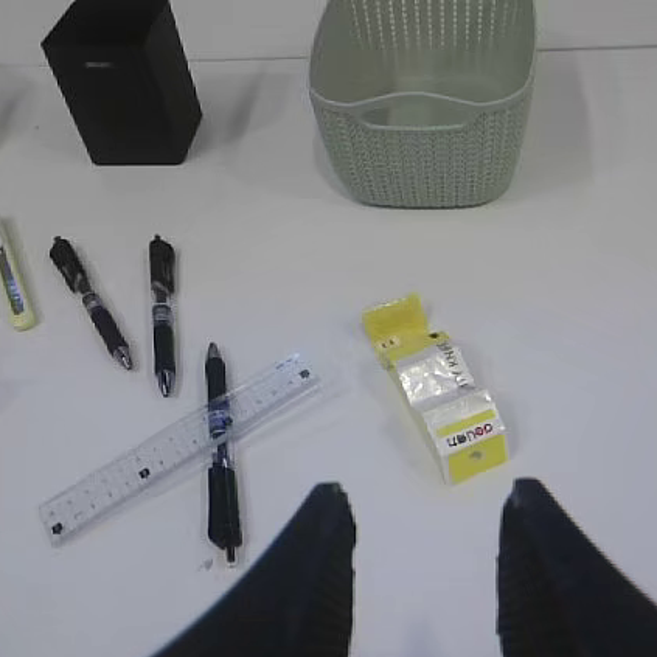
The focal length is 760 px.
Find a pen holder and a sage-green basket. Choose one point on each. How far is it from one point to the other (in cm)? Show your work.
Pen holder: at (115, 55), depth ≈ 53.7 cm
Sage-green basket: at (418, 81), depth ≈ 66.6 cm
Gap across the image ≈ 21.2 cm
Depth gap = 66.6 - 53.7 = 12.9 cm
Distance = sqrt(gap across the image^2 + depth gap^2) = sqrt(21.2^2 + 12.9^2) = 24.8 cm
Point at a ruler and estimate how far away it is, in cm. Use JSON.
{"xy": [288, 381], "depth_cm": 43.5}
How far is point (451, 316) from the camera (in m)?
0.486
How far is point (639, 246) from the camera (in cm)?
51.8
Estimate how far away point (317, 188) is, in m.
0.577
